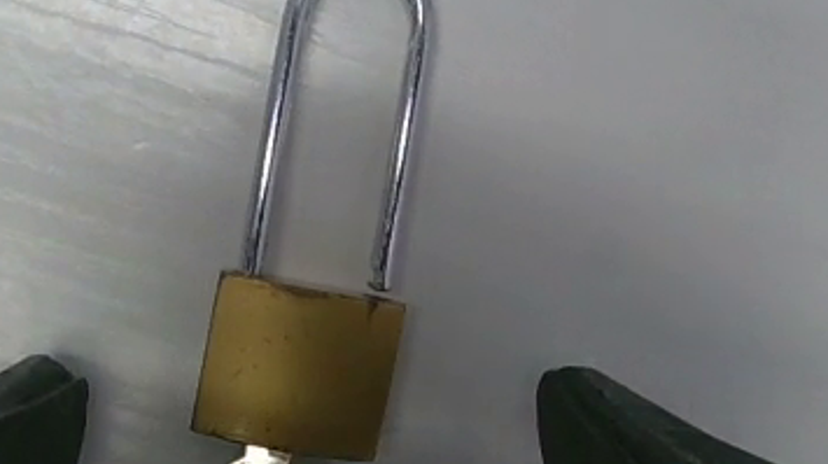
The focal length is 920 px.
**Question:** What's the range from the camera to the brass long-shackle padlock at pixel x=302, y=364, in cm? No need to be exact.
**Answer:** 15 centimeters or so.

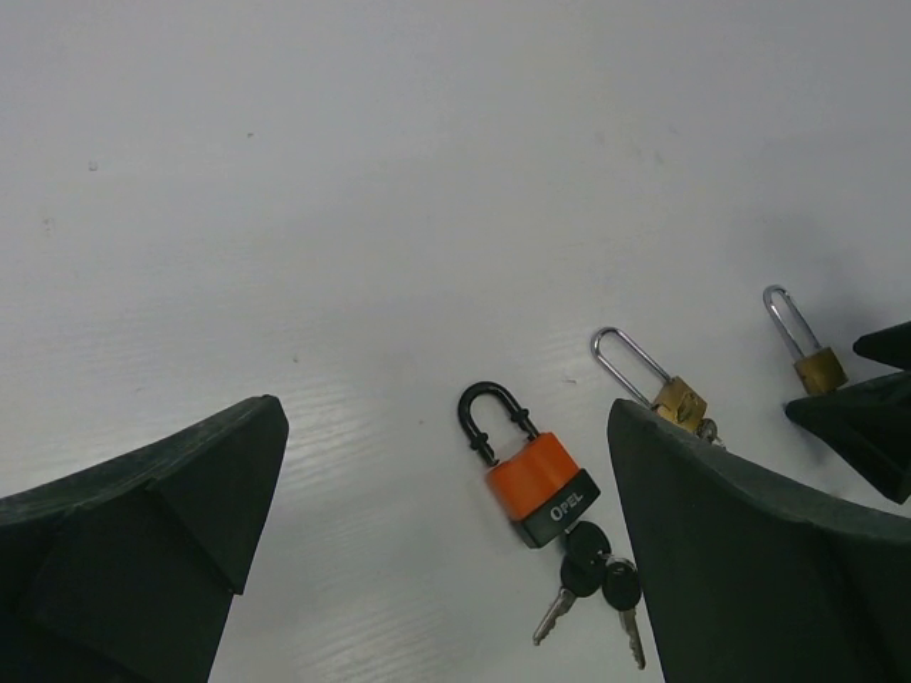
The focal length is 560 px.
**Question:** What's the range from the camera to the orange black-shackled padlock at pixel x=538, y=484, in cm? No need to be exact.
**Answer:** 28 centimeters or so.

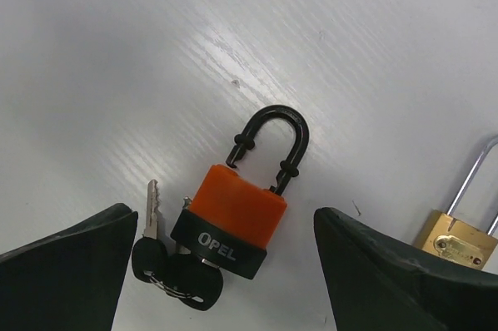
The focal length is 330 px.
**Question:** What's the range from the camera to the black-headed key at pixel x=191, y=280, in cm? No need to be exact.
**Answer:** 16 centimeters or so.

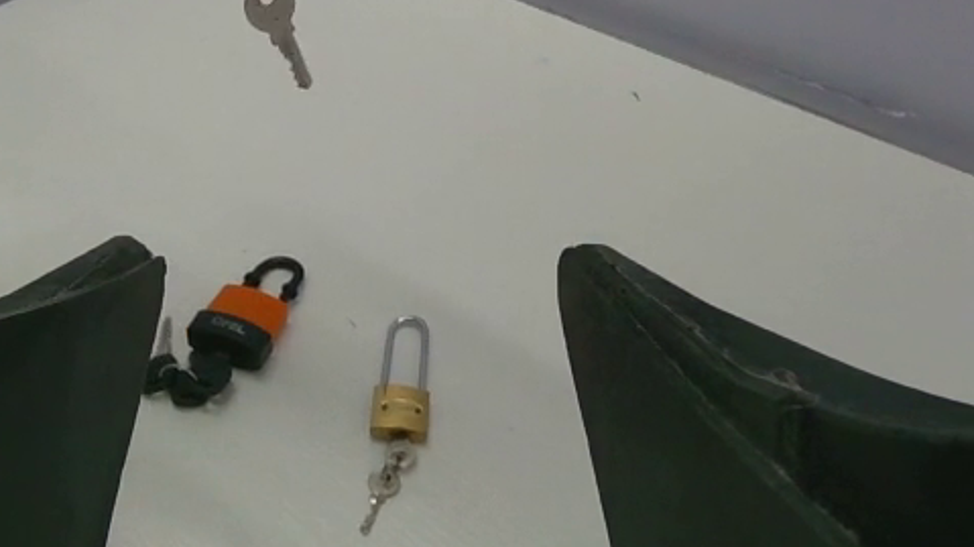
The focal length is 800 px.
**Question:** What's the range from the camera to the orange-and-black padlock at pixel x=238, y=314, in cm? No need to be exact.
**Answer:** 44 centimeters or so.

